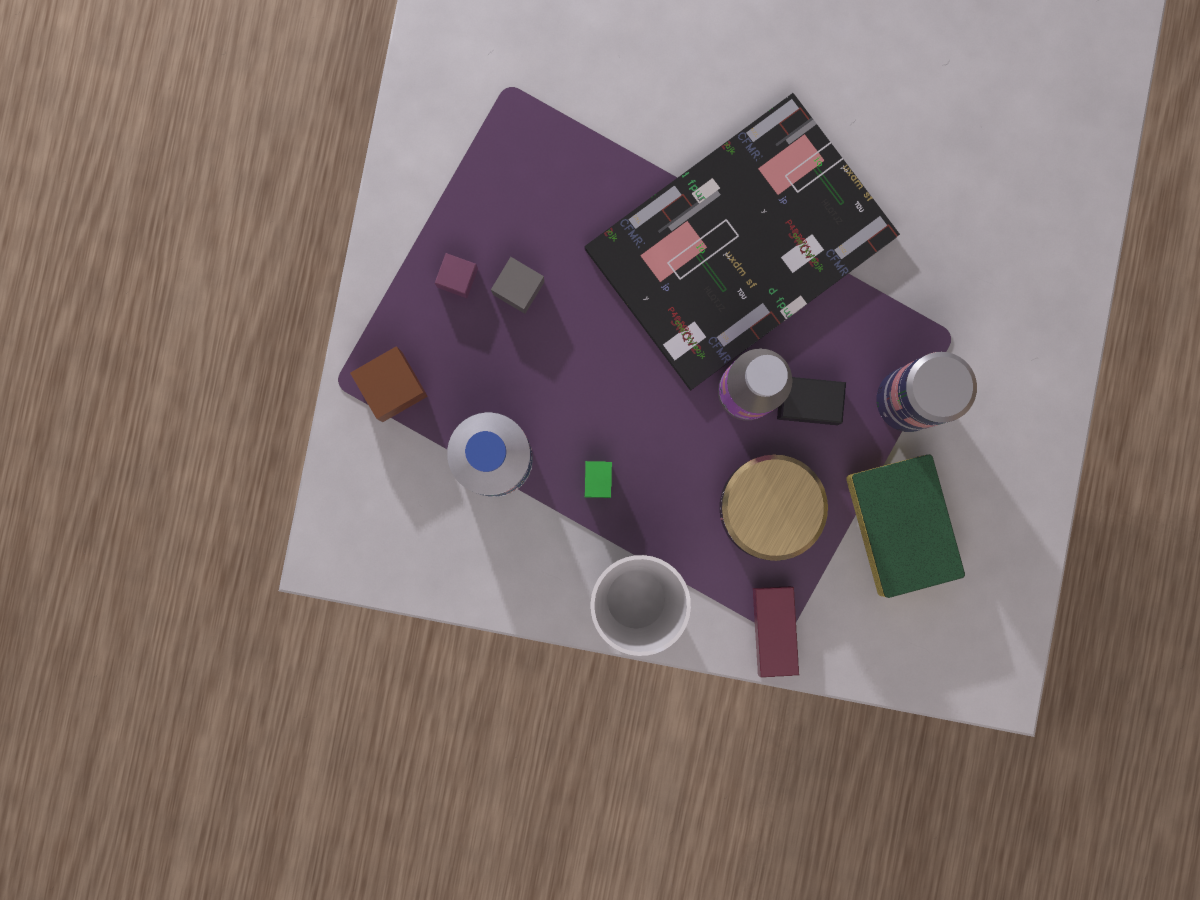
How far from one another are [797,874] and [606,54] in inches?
42.22

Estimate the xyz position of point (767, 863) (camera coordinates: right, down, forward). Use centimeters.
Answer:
(20.2, 49.8, 201.1)

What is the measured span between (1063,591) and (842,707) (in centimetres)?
30.4

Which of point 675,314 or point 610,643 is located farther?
point 675,314

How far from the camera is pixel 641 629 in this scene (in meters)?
1.353

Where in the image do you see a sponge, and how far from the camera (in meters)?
(905,526), 1.333 meters

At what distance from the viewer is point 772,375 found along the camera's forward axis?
1.226 m

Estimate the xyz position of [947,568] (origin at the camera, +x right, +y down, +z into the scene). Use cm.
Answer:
(27.7, 9.5, 133.2)

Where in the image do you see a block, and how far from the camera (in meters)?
[814, 402], 1.342 meters

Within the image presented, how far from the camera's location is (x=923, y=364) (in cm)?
124.0

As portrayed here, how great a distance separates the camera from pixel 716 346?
135.9 cm

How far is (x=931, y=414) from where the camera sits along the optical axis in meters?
1.238

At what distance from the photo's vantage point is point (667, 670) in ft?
6.626

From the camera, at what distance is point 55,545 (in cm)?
201.8

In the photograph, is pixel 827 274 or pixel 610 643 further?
pixel 827 274

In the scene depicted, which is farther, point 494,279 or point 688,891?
point 688,891

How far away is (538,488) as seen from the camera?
1.366 meters

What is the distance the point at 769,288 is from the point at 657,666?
77.0 centimetres

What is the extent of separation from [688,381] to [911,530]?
21.5 centimetres
